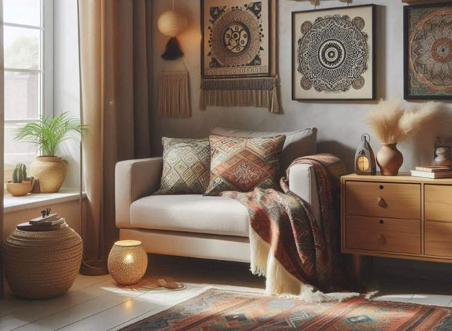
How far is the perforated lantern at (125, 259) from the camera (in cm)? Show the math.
Edge pixels: (127, 239), (127, 285)
True size ≈ 24.4 cm
Size in the image = 285 - 239 = 46 px
Focal length ≈ 610 px
Depth = focal length · true size / size in the image = 610 · 24.4 / 46 = 323.6 cm
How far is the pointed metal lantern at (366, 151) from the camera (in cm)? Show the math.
Edge pixels: (365, 133), (365, 174)
True size ≈ 22.8 cm
Size in the image = 174 - 133 = 41 px
Depth = focal length · true size / size in the image = 610 · 22.8 / 41 = 339.2 cm
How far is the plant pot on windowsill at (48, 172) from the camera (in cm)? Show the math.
Edge pixels: (29, 173), (66, 173)
True size ≈ 22.8 cm
Size in the image = 66 - 29 = 37 px
Depth = focal length · true size / size in the image = 610 · 22.8 / 37 = 375.9 cm
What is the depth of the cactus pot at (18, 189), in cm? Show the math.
Edge pixels: (6, 188), (31, 188)
True size ≈ 14.8 cm
Size in the image = 31 - 6 = 25 px
Depth = focal length · true size / size in the image = 610 · 14.8 / 25 = 361.1 cm
